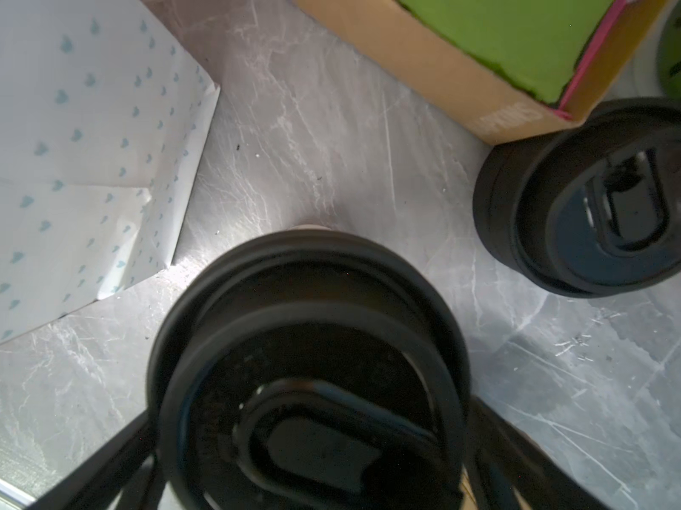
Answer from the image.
1. Tell me the sideways distance I'd have to cover to line up with the green napkin at column 526, row 38.
3.4 in to the right.
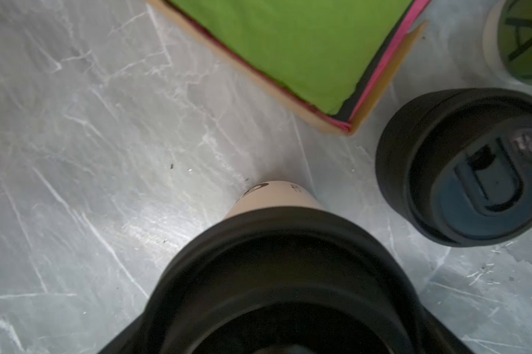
2. Tell me the sideways distance I'd have to cover to line up with the brown cardboard box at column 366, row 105.
1.5 in to the right.
